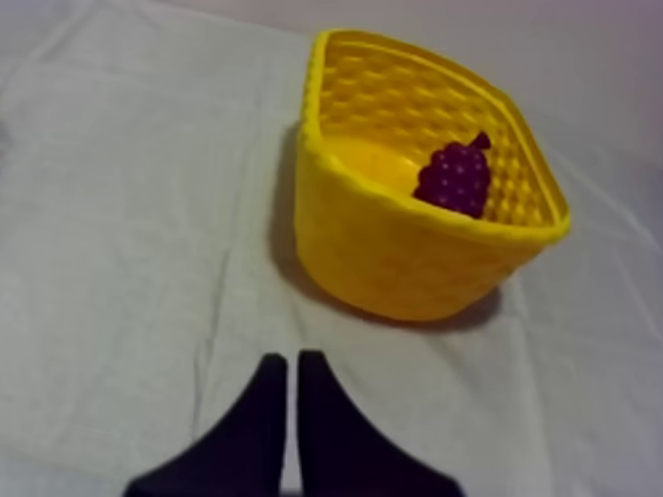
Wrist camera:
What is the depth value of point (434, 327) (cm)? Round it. 37 cm
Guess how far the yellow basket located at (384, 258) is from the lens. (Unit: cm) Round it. 30 cm
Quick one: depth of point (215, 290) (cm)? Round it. 33 cm
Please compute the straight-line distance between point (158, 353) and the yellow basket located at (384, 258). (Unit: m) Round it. 0.14 m
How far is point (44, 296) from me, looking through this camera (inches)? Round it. 11 in
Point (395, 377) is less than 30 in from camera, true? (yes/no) yes
